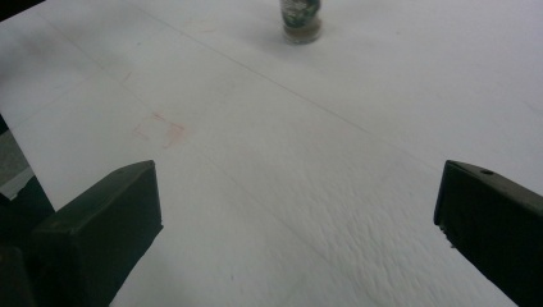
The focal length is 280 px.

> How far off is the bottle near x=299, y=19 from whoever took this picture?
0.26 metres
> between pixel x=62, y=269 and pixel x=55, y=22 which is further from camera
pixel x=55, y=22
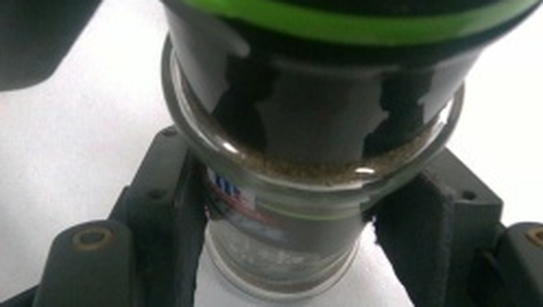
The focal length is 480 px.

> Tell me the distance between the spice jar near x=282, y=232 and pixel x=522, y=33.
0.15 metres
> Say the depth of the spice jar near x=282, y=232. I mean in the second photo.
0.07 metres
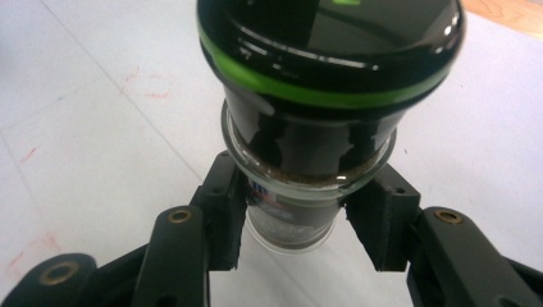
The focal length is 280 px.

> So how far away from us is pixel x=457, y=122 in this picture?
0.20 metres
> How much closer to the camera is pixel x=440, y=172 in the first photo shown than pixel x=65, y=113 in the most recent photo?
0.05 metres
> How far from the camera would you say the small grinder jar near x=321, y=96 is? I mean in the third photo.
0.04 metres
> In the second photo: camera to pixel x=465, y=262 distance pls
0.07 metres
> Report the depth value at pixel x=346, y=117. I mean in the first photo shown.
0.22 metres
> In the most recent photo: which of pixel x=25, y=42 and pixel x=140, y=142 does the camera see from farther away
pixel x=25, y=42
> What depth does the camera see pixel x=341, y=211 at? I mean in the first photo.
0.18 metres
